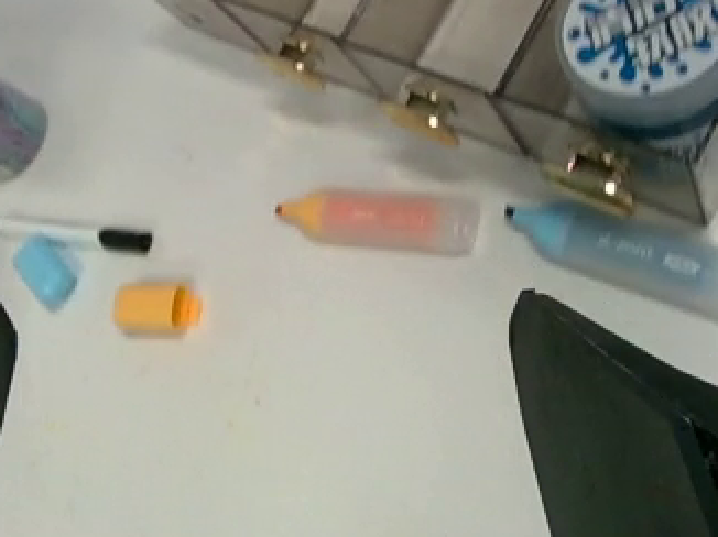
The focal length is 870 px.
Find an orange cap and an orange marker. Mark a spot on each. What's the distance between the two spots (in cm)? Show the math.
Orange cap: pixel (150, 309), depth ≈ 44.1 cm
Orange marker: pixel (338, 218), depth ≈ 41.0 cm
Offset in the image plane ≈ 10.4 cm
Depth offset = 44.1 − 41.0 = 3.1 cm
Straight-line distance = √(offset in the image plane² + depth offset²) = √(10.4² + 3.1²) = 10.9 cm
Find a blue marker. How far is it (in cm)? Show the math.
Position in the image: (666, 265)
Edges: (621, 287), (642, 224)
Apparent size = √((642 − 621)² + (287 − 224)²) = 66 px
True size ≈ 2.6 cm
Distance = focal length × true size ÷ apparent size = 870 × 2.6 ÷ 66 = 34.3 cm
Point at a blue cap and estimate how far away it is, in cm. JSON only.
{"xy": [45, 265], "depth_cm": 48.9}
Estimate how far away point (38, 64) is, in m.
0.58
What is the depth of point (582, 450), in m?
0.11
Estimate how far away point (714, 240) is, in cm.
33.5
